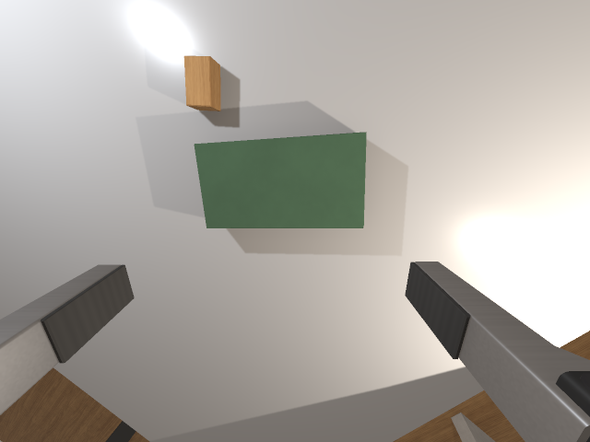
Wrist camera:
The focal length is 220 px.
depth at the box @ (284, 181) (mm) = 320
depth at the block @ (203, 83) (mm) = 318
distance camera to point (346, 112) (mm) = 329
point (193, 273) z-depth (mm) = 443
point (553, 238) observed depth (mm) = 328
